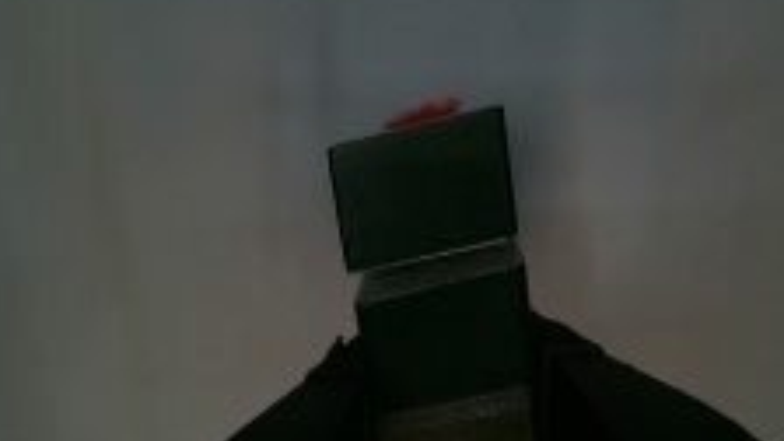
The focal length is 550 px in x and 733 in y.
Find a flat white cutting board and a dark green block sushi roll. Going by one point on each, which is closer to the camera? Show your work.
Flat white cutting board: pixel (183, 47), depth ≈ 16.7 cm
Dark green block sushi roll: pixel (421, 204), depth ≈ 11.4 cm
Depths: 11.4 < 16.7
Closer: dark green block sushi roll
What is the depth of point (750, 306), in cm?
17.7
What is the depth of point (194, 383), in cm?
19.4
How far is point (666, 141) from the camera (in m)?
0.17
